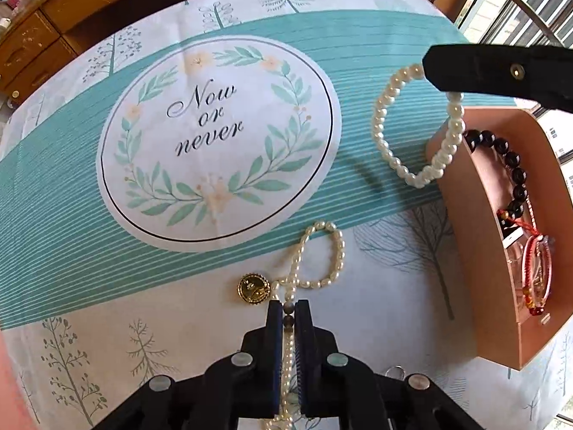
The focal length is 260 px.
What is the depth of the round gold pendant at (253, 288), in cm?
15.9
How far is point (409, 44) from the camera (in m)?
0.188
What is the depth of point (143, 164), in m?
0.175
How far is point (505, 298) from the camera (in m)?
0.116
